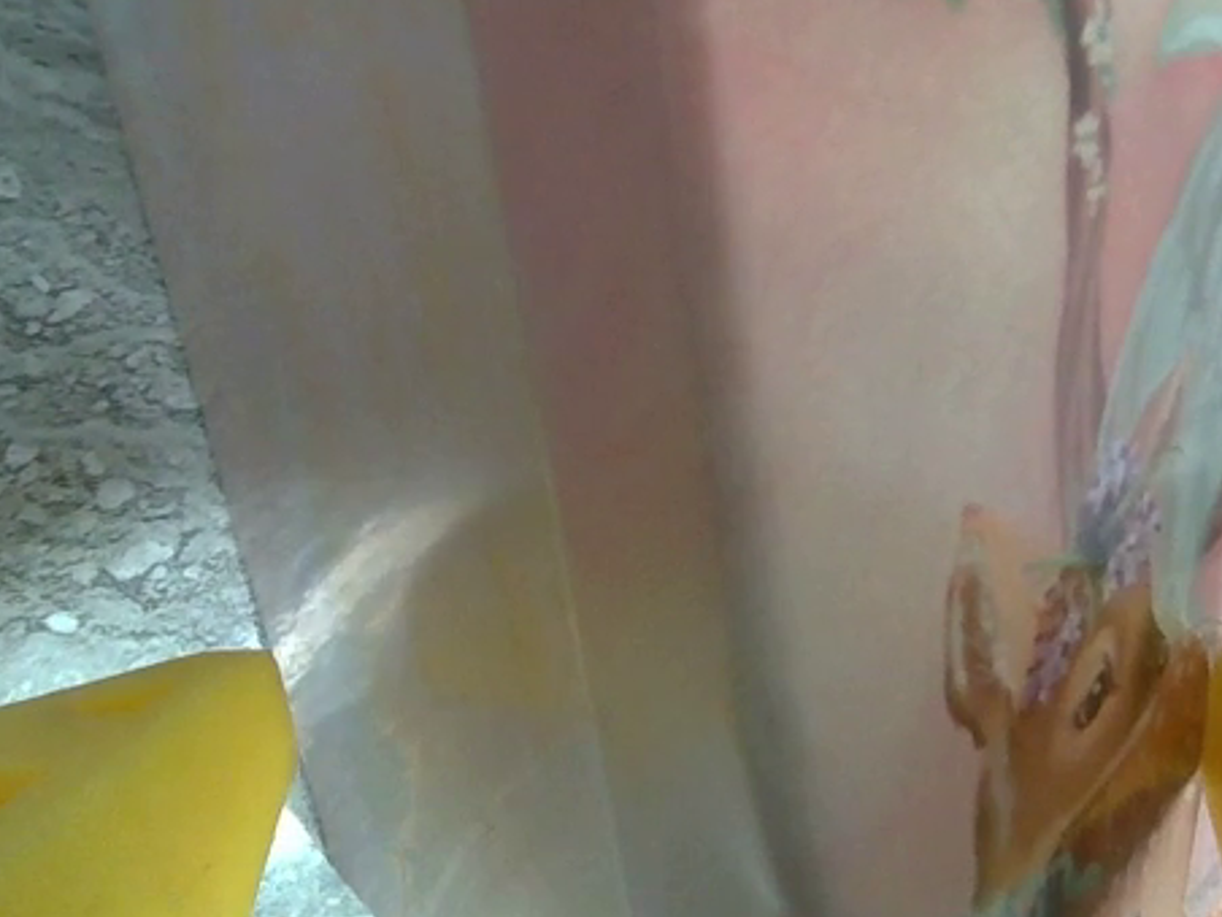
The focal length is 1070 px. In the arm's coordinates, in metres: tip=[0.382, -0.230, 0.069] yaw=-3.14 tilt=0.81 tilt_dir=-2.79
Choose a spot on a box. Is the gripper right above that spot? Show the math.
Box: at (736, 204)
Where the gripper would land: (736, 712)
Gap right in the image: about -0.028 m
Gap up in the image: about 0.048 m
Image right, in the arm's axes = (cos(yaw), sin(yaw)) = (cos(-3.14), sin(-3.14)) = (-1.000, -0.002)
Image up, in the arm's axes = (-sin(yaw), cos(yaw)) = (0.002, -1.000)
Move = gap right * image right + gap up * image up = -0.028 * (-1.000, -0.002) + 0.048 * (0.002, -1.000) = (0.028, -0.048) m
New position = tip + move = (0.382, -0.230) + (0.028, -0.048) = (0.410, -0.278) m
Length of the move = sqrt(0.028^2 + (-0.048)^2) = 0.056 m
Lined up (within 0.02 m)? 0.056 >= 0.02, so no
